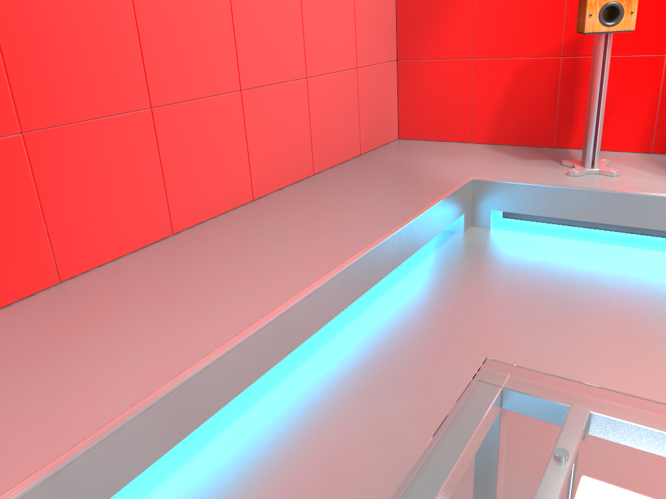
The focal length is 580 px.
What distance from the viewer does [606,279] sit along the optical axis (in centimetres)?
227

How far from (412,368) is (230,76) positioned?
145cm

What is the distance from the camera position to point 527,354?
1810 mm

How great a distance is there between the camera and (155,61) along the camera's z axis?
6.93 ft

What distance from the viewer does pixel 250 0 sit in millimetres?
2475

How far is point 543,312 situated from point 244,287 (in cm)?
106

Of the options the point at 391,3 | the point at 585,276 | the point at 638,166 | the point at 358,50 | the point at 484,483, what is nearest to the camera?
the point at 484,483

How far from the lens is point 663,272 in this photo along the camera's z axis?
2.29 meters

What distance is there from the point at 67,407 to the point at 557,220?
2384 millimetres

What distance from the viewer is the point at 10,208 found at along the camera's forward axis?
175cm

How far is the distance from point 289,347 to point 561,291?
112cm

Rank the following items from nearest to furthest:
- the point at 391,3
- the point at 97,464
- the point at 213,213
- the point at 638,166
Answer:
the point at 97,464 < the point at 213,213 < the point at 638,166 < the point at 391,3

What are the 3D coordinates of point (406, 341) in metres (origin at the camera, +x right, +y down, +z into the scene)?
(0.25, 0.31, 1.93)

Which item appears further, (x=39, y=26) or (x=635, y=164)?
(x=635, y=164)

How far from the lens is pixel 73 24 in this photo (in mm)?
1827

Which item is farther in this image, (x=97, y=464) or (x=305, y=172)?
(x=305, y=172)

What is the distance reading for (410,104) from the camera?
372cm

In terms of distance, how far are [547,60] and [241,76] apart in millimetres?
1751

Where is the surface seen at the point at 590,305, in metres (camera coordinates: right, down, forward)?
(0.93, 0.20, 2.08)

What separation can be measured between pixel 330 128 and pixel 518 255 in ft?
4.04

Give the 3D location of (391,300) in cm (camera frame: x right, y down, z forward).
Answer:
(22, 20, 221)

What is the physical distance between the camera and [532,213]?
272 centimetres

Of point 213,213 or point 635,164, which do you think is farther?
point 635,164
